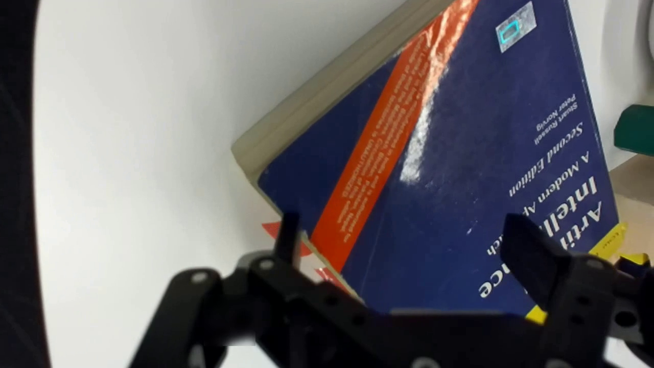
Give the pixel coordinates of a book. [435, 179]
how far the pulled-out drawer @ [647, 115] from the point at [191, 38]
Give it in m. I can't spot any pulled-out drawer.
